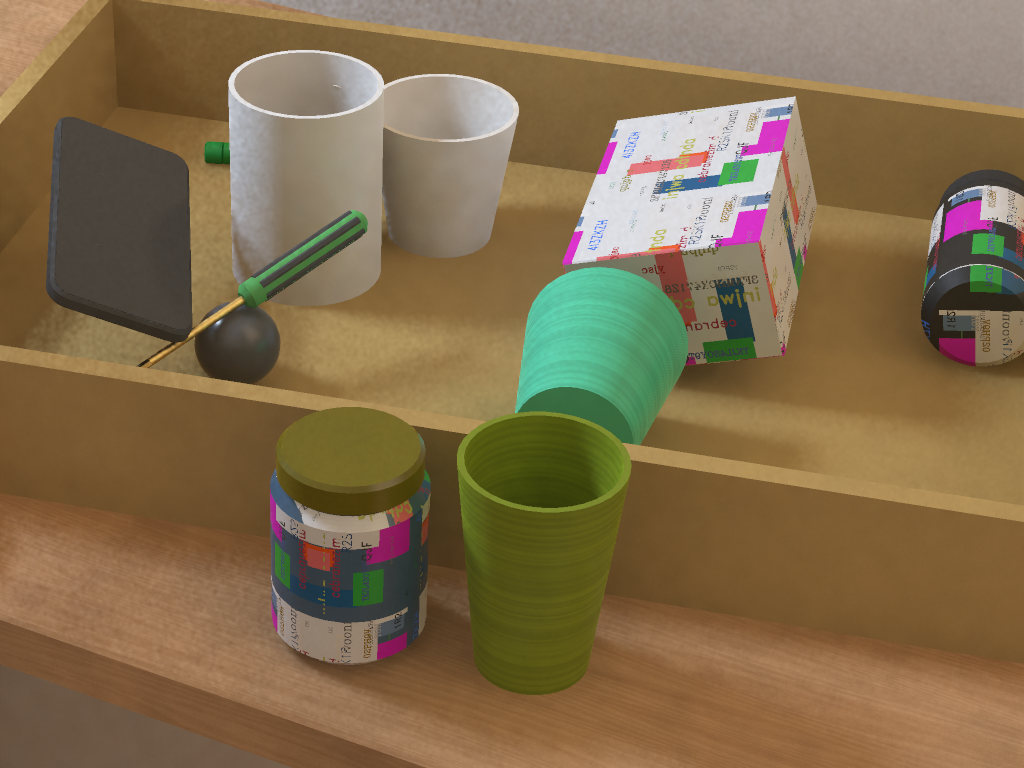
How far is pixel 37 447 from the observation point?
107.9 centimetres

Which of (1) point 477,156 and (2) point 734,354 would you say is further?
(1) point 477,156

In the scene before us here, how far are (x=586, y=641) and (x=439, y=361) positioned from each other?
0.256 meters

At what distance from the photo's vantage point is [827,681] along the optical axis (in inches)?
39.82

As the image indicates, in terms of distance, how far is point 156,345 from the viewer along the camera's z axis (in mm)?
1206

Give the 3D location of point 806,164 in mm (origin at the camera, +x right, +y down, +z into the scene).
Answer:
(161, -120, 1285)

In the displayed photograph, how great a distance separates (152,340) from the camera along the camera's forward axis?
120.9 cm

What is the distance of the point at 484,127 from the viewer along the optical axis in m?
1.309

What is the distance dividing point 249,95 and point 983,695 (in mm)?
504

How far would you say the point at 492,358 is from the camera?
1.210 metres

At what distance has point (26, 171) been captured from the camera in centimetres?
129.6

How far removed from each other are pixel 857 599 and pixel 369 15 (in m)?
0.744

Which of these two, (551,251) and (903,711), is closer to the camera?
(903,711)

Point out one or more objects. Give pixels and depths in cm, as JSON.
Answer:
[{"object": "cup", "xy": [444, 174], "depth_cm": 125.5}, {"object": "jar", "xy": [349, 535], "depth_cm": 96.1}]

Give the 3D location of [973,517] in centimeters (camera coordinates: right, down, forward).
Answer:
(19.5, 5.7, 99.2)

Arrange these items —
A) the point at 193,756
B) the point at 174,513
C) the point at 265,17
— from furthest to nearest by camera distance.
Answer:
the point at 193,756 > the point at 265,17 > the point at 174,513

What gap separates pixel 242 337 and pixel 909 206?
16.62 inches

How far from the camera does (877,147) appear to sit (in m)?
1.337
